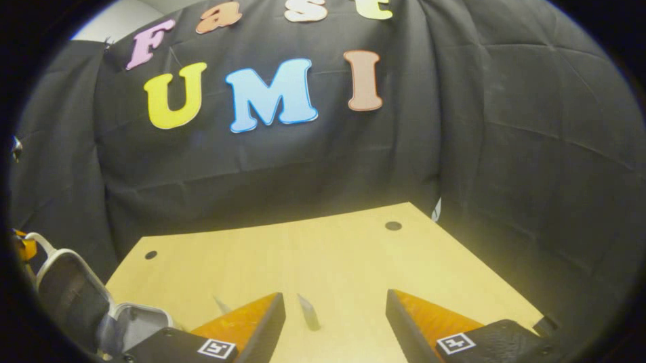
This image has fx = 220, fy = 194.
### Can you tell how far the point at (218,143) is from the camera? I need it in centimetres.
80.0

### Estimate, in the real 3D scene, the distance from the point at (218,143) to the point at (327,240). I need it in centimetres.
60.4

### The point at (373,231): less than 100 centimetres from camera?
Yep

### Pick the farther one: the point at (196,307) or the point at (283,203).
point at (283,203)

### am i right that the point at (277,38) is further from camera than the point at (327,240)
Yep

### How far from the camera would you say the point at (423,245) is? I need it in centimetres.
53.3

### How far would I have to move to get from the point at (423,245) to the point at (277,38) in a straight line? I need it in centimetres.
103.8

